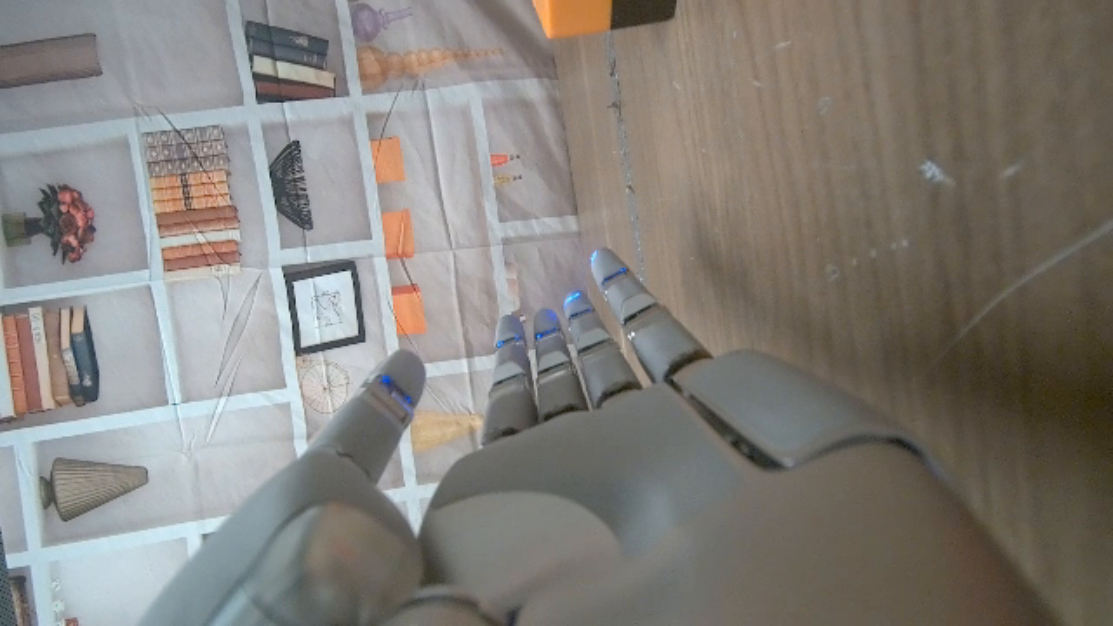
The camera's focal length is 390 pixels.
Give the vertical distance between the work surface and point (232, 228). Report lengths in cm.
Its height is 46.7 centimeters.
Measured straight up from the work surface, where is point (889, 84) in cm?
Its height is 0.0 centimeters.
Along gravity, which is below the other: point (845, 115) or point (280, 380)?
Point (845, 115) is lower.
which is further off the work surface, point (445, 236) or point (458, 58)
It's point (445, 236).
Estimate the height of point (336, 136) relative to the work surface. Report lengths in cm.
Its height is 31.2 centimeters.
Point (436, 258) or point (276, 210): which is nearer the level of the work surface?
It's point (436, 258).
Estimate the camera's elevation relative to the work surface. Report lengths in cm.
It's 9.4 centimeters up.
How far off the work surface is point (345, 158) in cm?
It's 30.6 centimeters up.
